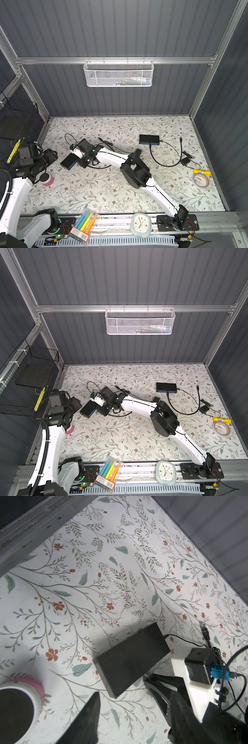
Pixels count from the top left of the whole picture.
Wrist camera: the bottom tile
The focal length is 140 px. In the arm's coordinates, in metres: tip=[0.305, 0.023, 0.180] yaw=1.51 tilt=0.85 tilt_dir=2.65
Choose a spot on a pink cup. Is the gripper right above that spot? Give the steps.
Pink cup: pixel (7, 710)
Where the gripper would land: (91, 678)
Offset right in the image ≈ -0.093 m
Offset up in the image ≈ -0.021 m
Image right, in the arm's axes = (cos(yaw), sin(yaw)) = (cos(1.51), sin(1.51)) = (0.061, 0.998)
Image up, in the arm's axes = (-sin(yaw), cos(yaw)) = (-0.998, 0.061)
Move = offset right · image right + offset up · image up = -0.093 · (0.061, 0.998) + (-0.021) · (-0.998, 0.061) = (0.015, -0.094) m
Target = tip + move = (0.305, 0.023) + (0.015, -0.094) = (0.320, -0.071) m
Length of the move = √(0.015² + (-0.094)²) = 0.095 m
Lined up (within 0.02 m)? 0.095 ≥ 0.02, so no
